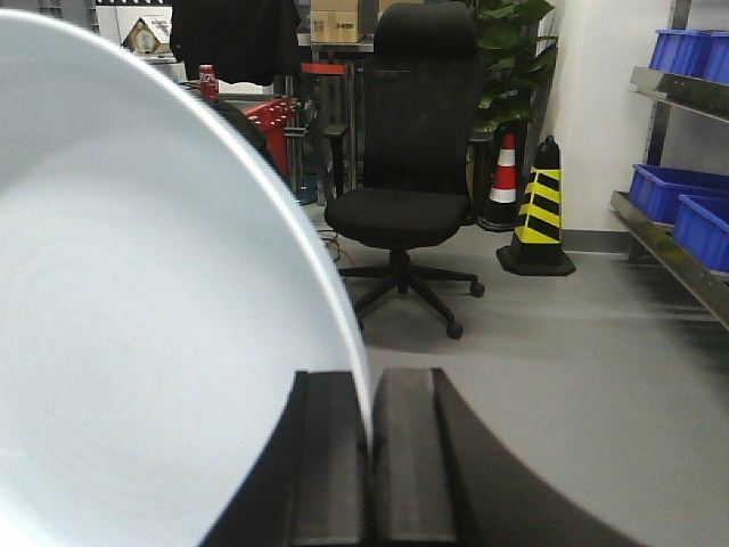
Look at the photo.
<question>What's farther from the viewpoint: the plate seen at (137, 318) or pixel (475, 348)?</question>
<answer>pixel (475, 348)</answer>
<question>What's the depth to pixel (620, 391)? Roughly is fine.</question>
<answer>about 70 inches</answer>
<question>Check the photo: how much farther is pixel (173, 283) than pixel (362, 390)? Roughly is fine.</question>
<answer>about 2 inches</answer>
